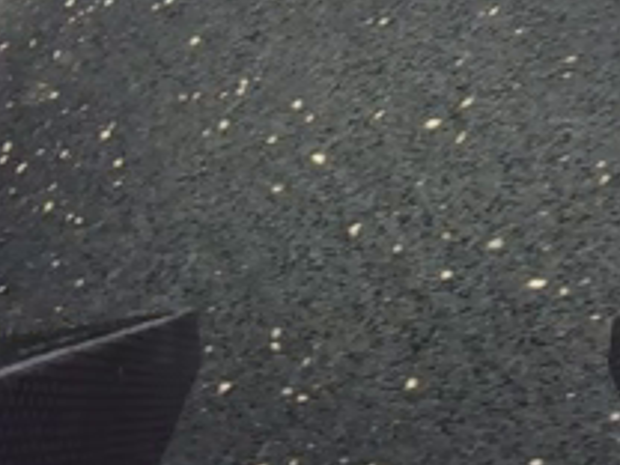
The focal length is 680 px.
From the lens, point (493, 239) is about 29.9 centimeters away.
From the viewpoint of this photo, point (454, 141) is 31.5 centimeters away.
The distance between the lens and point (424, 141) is 32.0 centimeters.
